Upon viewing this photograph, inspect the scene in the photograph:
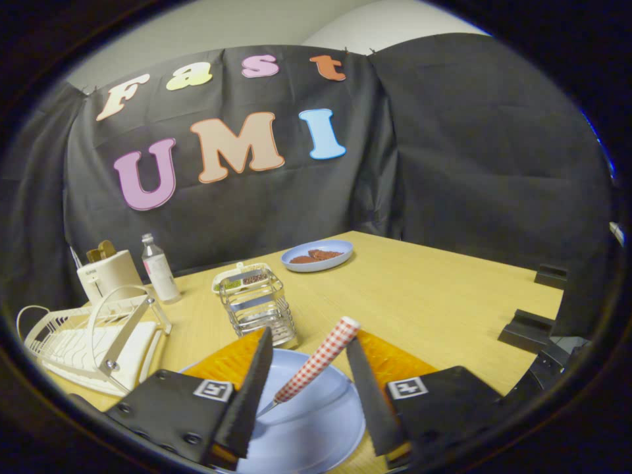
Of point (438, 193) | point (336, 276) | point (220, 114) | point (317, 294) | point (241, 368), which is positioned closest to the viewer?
point (241, 368)

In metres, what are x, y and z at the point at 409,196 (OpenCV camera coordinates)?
(0.481, -0.244, 1.026)

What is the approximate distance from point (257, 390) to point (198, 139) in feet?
3.180

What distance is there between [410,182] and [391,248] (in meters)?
0.626

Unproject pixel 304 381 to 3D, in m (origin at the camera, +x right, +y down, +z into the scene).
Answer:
(-0.007, 0.108, 0.110)

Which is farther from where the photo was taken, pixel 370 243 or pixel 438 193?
pixel 438 193

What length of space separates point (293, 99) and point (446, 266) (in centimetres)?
101.8

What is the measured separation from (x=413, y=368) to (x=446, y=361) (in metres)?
0.147

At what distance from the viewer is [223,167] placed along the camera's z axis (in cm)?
79.1

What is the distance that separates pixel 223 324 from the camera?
0.331 meters

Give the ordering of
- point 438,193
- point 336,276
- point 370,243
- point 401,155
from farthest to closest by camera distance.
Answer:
1. point 401,155
2. point 438,193
3. point 370,243
4. point 336,276

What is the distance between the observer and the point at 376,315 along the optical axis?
0.294m

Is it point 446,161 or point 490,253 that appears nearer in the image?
point 490,253

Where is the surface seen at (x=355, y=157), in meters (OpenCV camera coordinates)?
(0.184, -0.426, 0.926)

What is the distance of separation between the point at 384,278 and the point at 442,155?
79.7cm

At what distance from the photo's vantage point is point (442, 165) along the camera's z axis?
81.5cm

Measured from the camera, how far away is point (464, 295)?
275mm

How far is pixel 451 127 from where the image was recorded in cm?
70.5

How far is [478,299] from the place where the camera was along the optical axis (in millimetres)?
247

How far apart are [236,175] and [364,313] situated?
77.9 cm

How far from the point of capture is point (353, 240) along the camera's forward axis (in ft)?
2.296

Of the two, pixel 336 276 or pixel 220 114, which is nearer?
pixel 336 276

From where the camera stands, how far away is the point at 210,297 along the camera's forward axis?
1.480 feet
